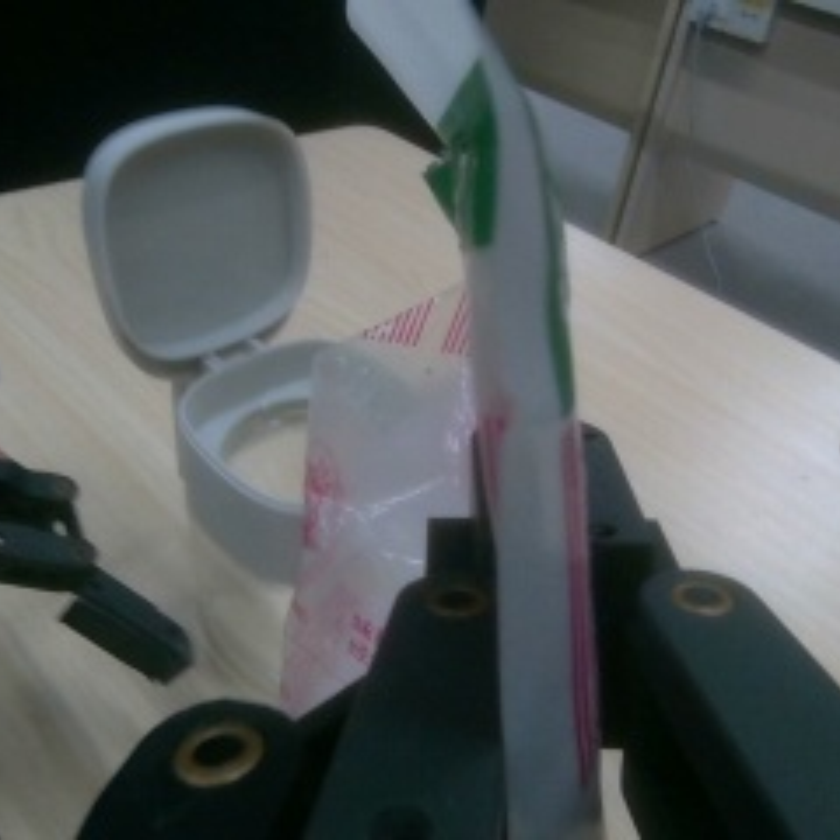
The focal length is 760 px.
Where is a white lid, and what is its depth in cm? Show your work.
Pixel: (197, 211)
Endpoints: (177, 115), (224, 348)
Apparent size = √((224 − 177)² + (348 − 115)²) = 238 px
Actual size ≈ 7.7 cm
Depth = focal length × actual size / apparent size = 760 × 7.7 / 238 = 24.6 cm
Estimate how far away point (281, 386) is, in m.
0.270
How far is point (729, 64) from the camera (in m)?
1.588
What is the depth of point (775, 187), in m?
1.662
